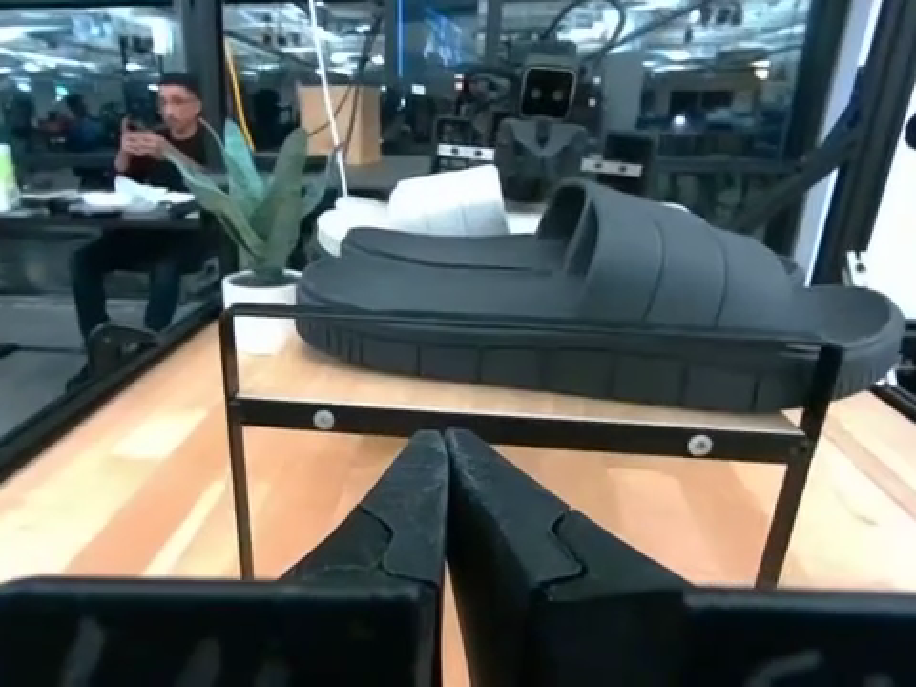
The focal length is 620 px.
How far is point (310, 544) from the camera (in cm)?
37.7
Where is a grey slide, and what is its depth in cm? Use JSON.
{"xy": [651, 277], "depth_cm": 20.9}
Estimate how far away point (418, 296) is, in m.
0.235
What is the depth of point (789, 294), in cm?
21.7
